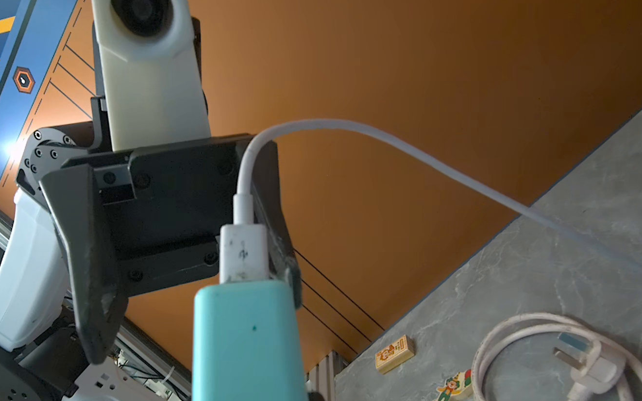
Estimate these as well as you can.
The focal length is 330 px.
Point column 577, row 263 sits 41.1cm from the camera.
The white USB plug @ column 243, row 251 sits 9.0cm from the camera.
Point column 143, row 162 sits 14.1cm from the camera.
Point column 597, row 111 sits 56.4cm from the camera.
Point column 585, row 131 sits 56.8cm from the camera.
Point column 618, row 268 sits 37.4cm from the camera.
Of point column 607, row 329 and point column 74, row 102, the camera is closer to point column 607, row 329.
